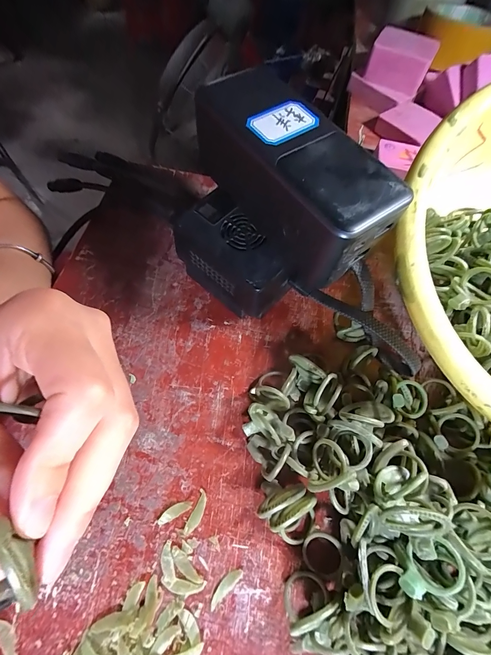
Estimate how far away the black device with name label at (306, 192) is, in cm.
19.4
